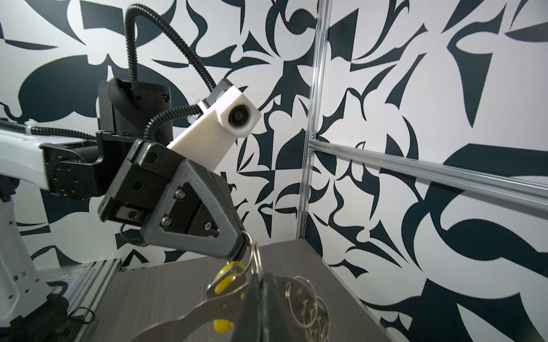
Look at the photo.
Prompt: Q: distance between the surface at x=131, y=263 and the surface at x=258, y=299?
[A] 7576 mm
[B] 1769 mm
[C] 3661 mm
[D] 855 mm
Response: [D]

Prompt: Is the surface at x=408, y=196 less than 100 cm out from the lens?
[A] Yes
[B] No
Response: [A]

